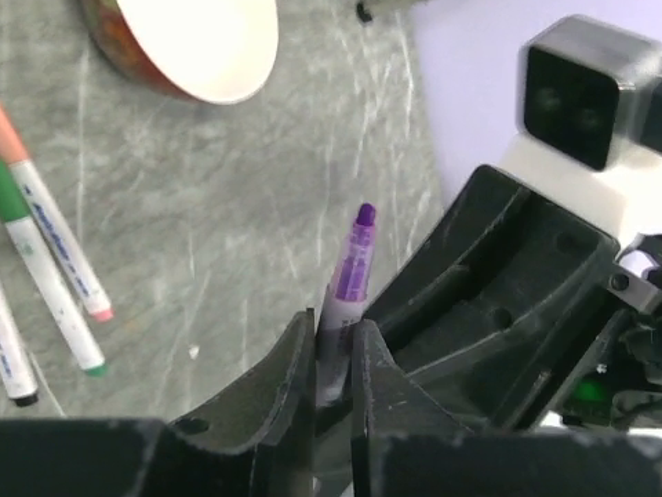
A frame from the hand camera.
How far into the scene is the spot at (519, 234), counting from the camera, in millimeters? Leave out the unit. 188
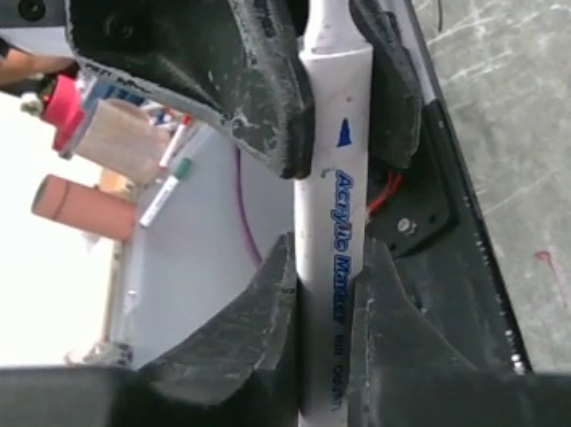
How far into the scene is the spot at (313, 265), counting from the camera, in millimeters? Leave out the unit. 115
